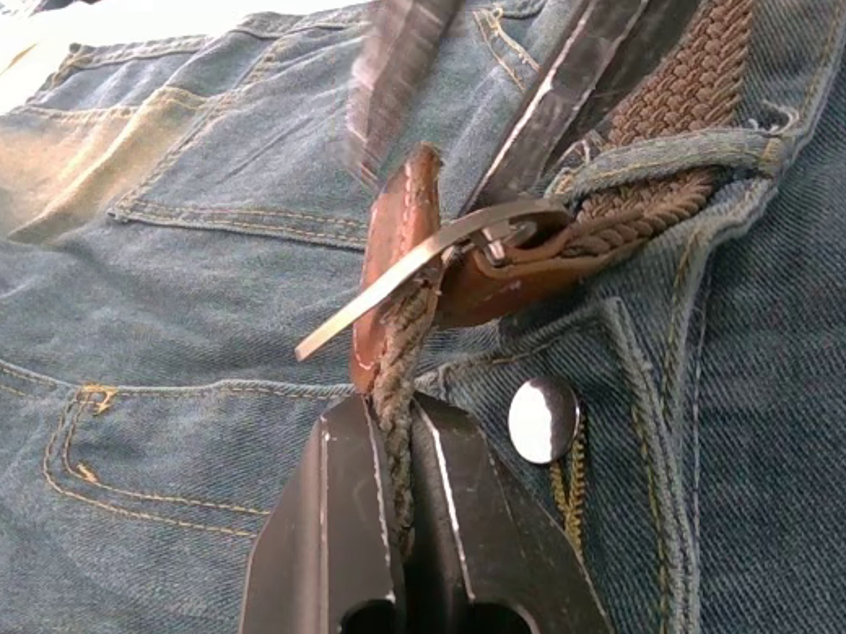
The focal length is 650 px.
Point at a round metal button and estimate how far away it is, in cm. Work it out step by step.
Pixel: (547, 408)
Edges: (544, 376), (544, 464)
Size in pixels = 464 - 376 = 88 px
True size ≈ 1.6 cm
Distance from the camera = focal length * true size / size in pixels = 650 * 1.6 / 88 = 11.8 cm
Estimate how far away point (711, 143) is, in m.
0.13
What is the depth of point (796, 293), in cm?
12.2
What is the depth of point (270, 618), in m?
0.06
